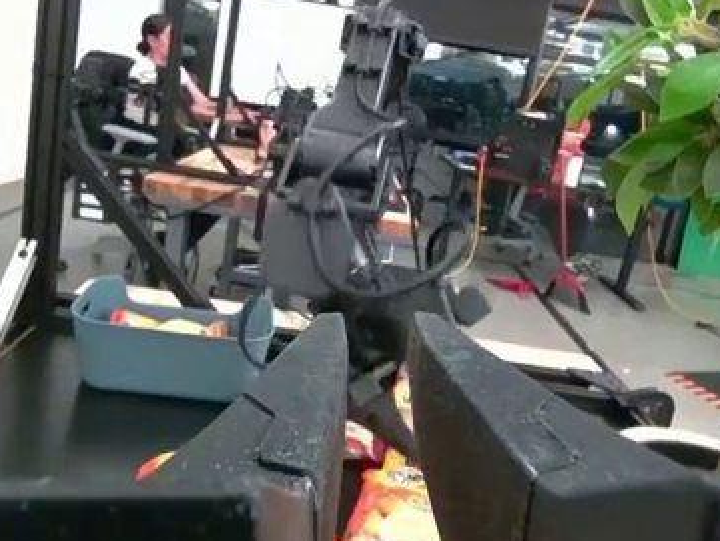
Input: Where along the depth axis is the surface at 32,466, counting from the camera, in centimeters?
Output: 50.4
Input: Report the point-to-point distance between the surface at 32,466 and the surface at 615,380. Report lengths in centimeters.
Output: 68.7
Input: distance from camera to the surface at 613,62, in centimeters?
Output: 33.4
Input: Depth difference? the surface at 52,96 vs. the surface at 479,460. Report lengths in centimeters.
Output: 60.3
